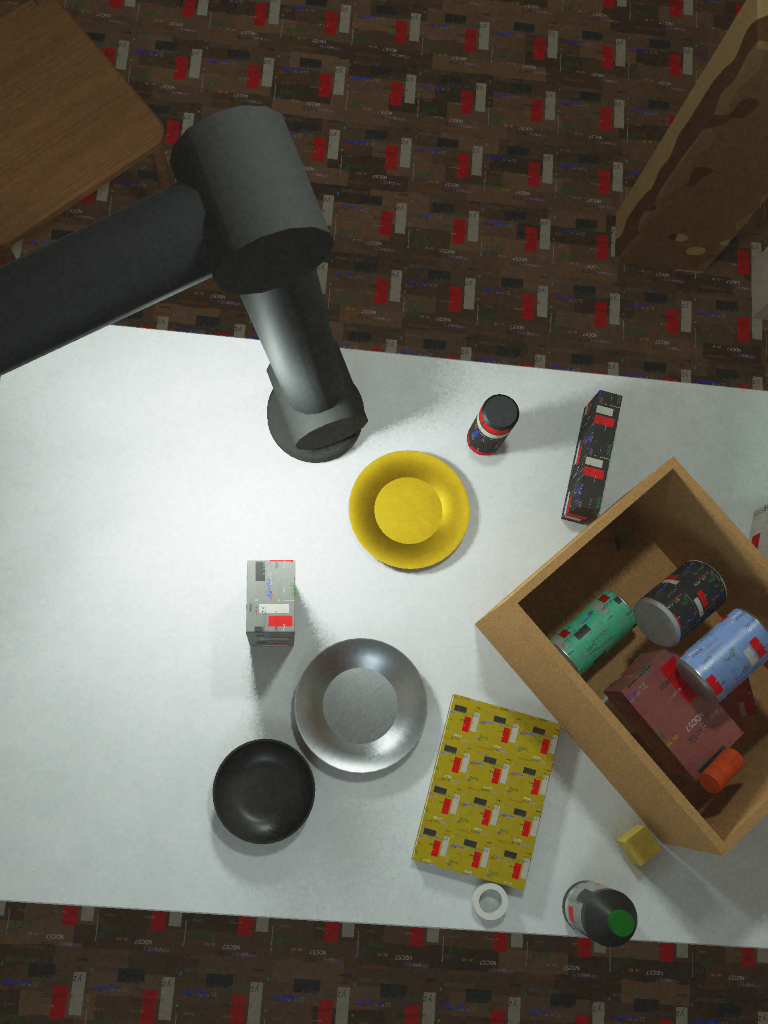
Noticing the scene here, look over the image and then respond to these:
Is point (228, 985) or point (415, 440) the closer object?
point (415, 440)

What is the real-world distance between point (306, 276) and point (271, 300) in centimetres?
4.1

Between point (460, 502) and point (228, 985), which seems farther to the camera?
point (228, 985)

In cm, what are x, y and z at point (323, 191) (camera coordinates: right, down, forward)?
(-15.1, -80.1, 270.7)

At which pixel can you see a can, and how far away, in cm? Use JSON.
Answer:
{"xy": [492, 424], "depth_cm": 149.2}

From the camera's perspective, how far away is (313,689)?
1509mm

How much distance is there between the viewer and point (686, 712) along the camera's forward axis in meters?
1.416

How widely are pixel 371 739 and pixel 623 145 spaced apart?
1930mm

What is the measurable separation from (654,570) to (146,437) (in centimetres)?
77.2

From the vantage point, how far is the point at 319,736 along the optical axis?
1.495 metres

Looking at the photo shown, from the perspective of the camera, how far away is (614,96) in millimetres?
2845

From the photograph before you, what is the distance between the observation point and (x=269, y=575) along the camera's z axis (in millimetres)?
1378

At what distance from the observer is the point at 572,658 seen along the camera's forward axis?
1494 mm

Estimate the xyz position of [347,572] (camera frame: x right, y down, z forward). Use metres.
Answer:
(-0.053, 0.087, 1.563)

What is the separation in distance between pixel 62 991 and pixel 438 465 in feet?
4.752

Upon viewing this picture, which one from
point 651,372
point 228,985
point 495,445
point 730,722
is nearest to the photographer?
point 730,722

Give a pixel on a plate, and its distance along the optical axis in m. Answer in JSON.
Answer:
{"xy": [360, 705], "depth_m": 1.518}

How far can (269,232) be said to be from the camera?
0.874 meters

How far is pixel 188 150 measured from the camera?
2.964 feet
